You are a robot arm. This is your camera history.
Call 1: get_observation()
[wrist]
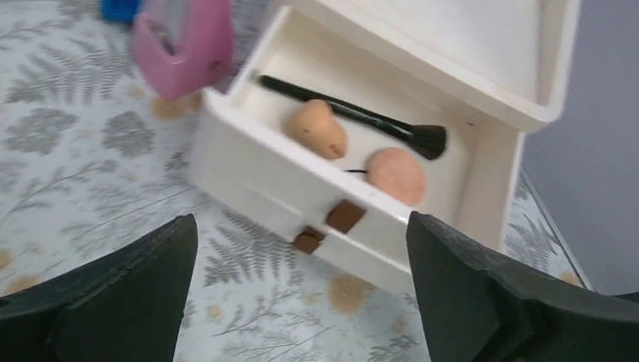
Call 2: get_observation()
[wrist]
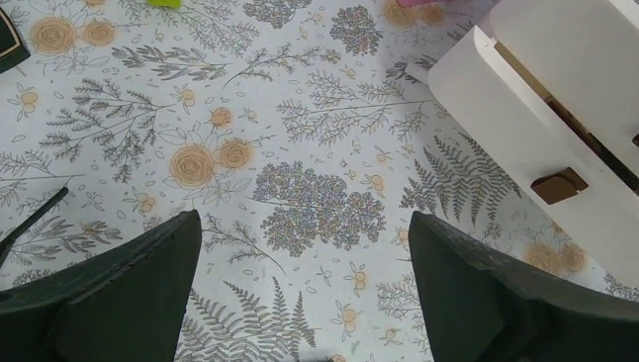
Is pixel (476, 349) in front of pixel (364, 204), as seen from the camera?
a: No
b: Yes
b
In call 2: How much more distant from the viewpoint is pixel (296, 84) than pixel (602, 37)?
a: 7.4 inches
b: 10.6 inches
a
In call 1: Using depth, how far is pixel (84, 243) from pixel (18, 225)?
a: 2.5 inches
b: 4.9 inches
a
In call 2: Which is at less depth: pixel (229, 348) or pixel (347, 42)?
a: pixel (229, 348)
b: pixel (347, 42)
a
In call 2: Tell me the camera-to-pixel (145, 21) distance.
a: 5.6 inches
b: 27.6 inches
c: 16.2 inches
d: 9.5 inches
c
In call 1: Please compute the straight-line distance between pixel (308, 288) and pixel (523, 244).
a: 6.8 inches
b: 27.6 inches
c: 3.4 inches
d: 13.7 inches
d
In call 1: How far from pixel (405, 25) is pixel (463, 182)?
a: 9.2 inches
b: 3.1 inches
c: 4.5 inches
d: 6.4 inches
d
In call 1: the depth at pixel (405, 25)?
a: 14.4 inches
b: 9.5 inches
a
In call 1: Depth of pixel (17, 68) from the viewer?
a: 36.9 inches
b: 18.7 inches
b
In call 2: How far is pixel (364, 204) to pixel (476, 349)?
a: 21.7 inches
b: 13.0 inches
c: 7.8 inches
b
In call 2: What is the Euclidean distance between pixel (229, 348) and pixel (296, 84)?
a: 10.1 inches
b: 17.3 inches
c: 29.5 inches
a
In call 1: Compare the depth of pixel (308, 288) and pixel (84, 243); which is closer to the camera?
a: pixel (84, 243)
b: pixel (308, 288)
a
